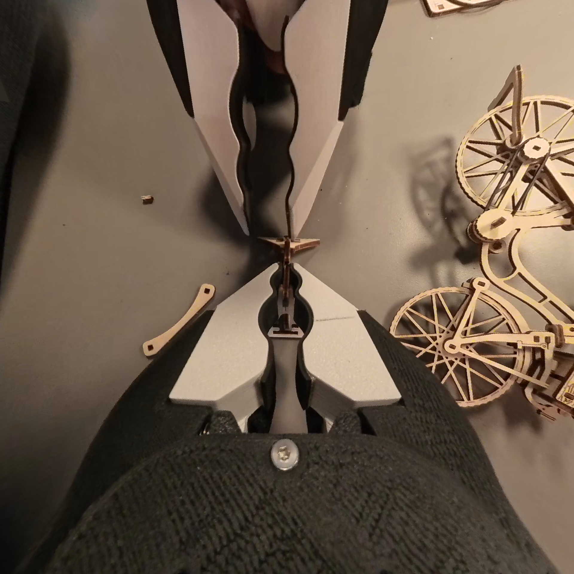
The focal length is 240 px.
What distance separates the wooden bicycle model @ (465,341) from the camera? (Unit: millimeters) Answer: around 132 millimeters
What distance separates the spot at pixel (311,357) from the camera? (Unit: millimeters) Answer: around 76 millimeters
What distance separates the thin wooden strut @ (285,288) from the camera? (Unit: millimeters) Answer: around 132 millimeters
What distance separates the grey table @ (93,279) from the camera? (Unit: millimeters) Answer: around 155 millimeters
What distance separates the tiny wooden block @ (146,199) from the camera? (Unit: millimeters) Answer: around 160 millimeters
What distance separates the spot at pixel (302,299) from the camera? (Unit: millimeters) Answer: around 102 millimeters
